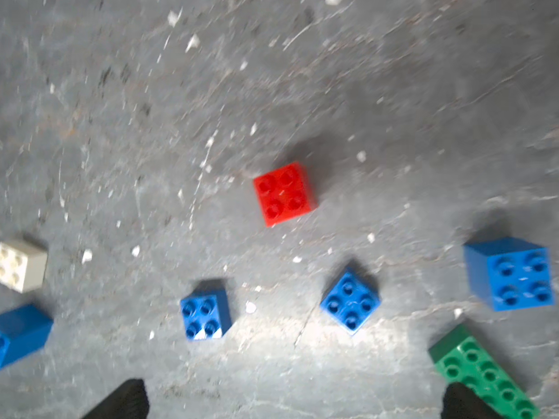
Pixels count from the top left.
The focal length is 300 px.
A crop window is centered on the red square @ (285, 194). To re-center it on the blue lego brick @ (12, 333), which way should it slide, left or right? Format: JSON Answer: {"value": "left"}
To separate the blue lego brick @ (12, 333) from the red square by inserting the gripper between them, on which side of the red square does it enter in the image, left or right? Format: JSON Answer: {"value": "left"}
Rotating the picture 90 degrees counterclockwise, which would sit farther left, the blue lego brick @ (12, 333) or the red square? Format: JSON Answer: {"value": "the red square"}
